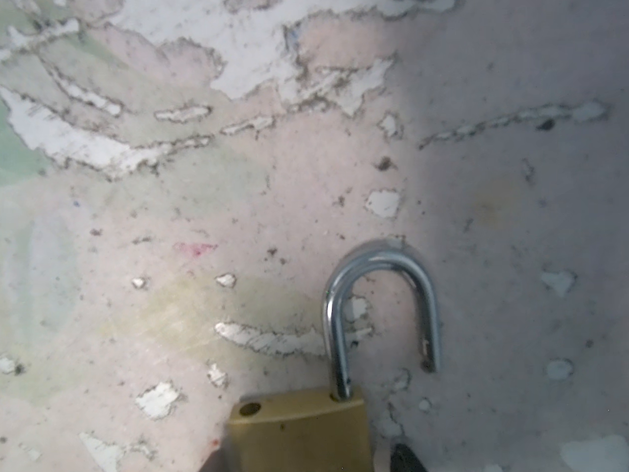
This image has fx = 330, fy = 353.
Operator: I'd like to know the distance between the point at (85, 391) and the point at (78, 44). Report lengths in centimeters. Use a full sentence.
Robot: Going straight from the point at (85, 391) to the point at (78, 44) covers 8.1 centimetres.
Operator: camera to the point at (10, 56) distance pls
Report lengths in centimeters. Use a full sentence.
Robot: Judging by eye, the point at (10, 56) is 7.6 centimetres from the camera.
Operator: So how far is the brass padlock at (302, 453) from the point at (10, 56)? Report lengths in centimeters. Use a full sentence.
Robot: Measured point to point, the brass padlock at (302, 453) and the point at (10, 56) are 11.0 centimetres apart.
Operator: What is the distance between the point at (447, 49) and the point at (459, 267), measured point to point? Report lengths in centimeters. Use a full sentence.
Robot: Between the point at (447, 49) and the point at (459, 267), the distance is 4.6 centimetres.
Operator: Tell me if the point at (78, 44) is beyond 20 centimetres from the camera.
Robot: No
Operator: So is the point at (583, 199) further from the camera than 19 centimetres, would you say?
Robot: No
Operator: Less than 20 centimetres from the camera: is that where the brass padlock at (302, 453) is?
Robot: Yes
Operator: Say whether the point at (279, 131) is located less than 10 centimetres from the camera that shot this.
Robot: Yes
